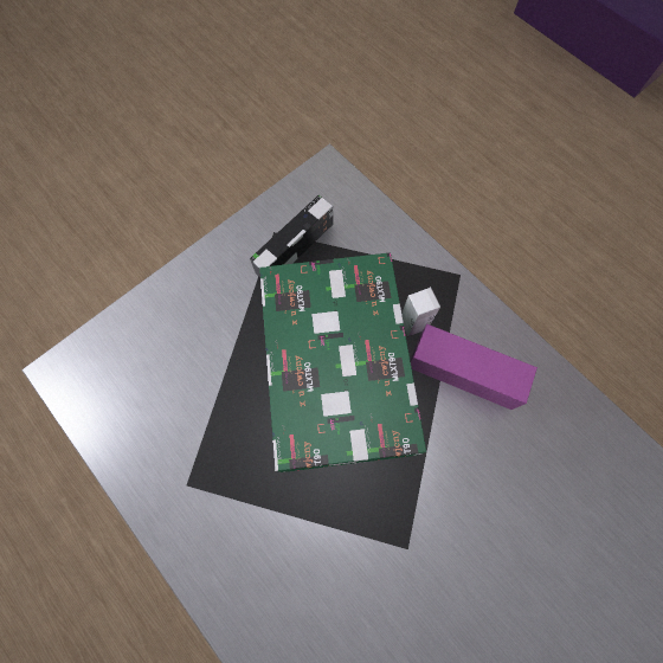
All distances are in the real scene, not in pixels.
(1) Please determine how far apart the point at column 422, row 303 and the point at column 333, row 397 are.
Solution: 15.5 cm
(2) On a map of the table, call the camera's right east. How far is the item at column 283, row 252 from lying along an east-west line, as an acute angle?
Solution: 47°
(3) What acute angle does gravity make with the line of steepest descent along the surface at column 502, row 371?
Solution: 90°
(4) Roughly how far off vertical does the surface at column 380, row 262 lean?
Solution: 90°
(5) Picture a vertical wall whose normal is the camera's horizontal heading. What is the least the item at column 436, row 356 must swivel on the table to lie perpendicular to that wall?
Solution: 64°
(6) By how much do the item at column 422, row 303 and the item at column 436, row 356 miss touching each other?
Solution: 0.5 cm
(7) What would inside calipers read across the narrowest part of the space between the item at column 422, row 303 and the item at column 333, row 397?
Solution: 1.0 cm
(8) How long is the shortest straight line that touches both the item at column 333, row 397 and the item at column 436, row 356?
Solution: 0.8 cm
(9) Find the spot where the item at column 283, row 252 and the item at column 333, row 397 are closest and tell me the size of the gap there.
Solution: 0.5 cm
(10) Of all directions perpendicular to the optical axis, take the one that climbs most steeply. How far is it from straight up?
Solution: 72°
